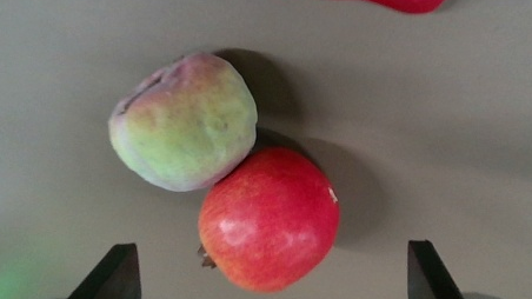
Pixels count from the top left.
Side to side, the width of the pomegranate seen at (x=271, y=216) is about 7.7 cm.
